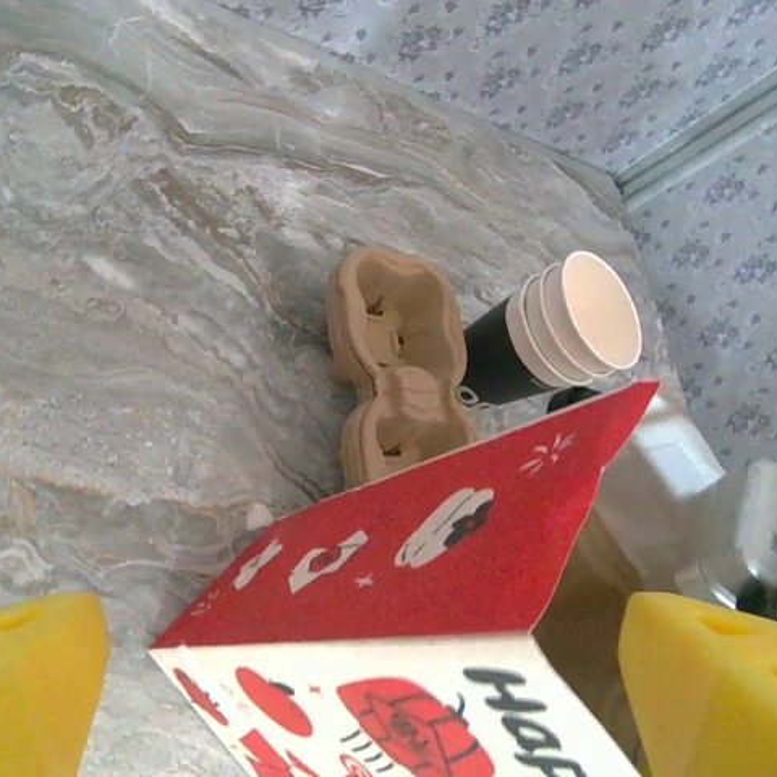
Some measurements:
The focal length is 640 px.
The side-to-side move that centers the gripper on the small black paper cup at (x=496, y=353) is 10 centimeters right.
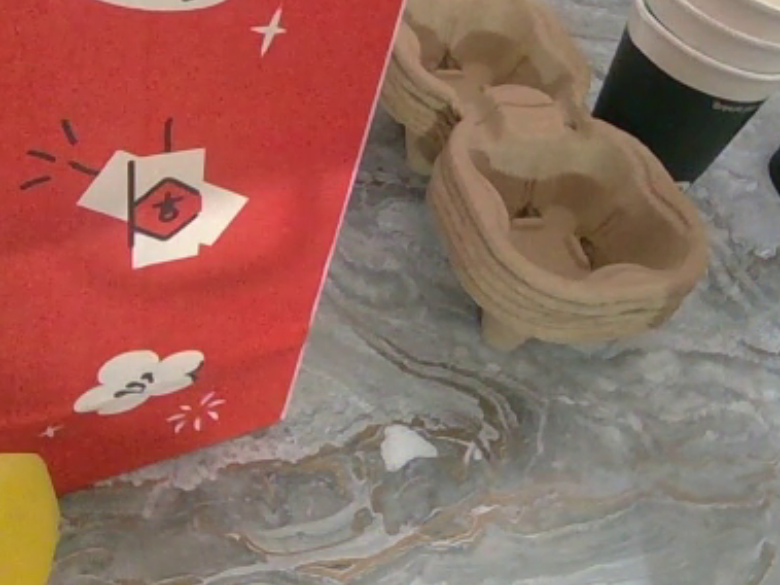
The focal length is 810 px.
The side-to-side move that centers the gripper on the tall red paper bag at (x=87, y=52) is 7 centimeters left.
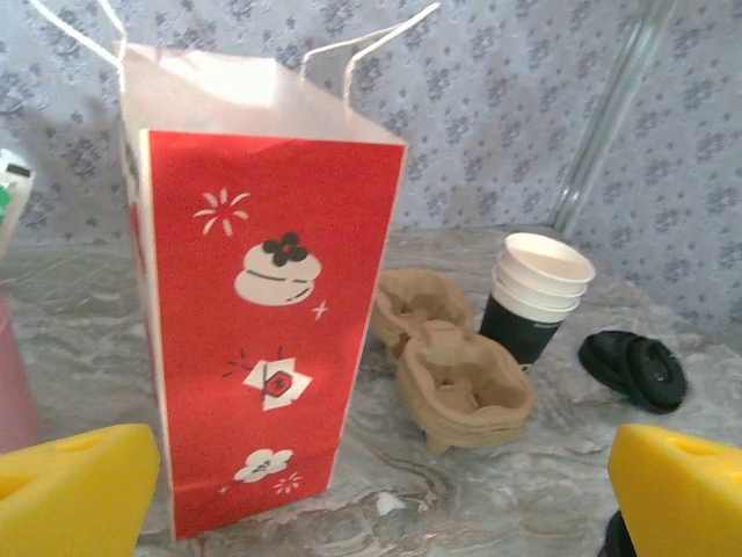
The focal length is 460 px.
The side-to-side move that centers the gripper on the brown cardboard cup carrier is 8 centimeters right.
